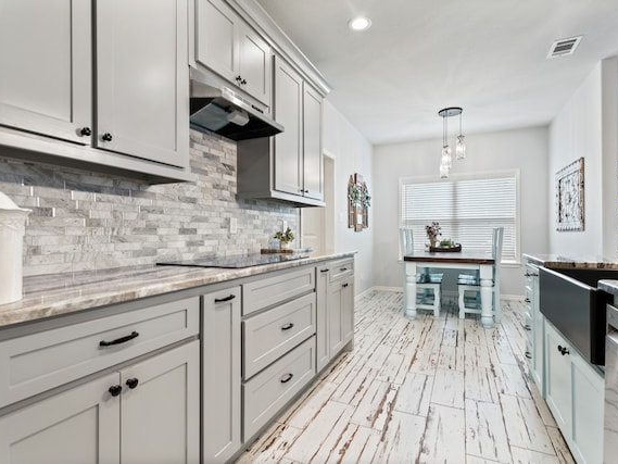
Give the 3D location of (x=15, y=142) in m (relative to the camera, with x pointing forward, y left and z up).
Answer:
(1.06, 0.91, 0.28)

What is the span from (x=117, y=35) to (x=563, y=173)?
16.6ft

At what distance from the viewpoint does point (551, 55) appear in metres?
3.24

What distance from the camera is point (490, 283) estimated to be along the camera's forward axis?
4.03 m

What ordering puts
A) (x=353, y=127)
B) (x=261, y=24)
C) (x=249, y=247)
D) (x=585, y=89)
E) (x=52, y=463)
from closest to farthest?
(x=52, y=463), (x=261, y=24), (x=249, y=247), (x=585, y=89), (x=353, y=127)

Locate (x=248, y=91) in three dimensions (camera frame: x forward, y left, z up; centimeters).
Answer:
(221, 39, 89)

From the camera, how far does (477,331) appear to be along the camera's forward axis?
3.77 meters

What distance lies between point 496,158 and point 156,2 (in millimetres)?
5481

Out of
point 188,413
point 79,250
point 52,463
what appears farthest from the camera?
point 79,250

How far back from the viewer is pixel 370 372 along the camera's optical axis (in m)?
2.68

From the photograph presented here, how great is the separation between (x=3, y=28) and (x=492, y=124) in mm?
5628

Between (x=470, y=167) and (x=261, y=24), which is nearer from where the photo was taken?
(x=261, y=24)

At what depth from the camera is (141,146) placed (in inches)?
58.4

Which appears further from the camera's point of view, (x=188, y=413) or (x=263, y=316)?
(x=263, y=316)

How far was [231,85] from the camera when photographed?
2053mm

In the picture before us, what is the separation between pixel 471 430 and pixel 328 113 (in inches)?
142

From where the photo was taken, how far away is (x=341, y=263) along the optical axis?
288 cm

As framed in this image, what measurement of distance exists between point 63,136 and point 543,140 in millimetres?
6166

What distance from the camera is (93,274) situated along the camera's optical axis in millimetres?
1458

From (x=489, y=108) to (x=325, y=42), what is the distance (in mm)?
2692

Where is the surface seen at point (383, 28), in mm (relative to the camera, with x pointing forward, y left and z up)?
(2771, -588, 1604)

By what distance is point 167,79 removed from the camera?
1.60 metres

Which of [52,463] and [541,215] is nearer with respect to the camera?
[52,463]
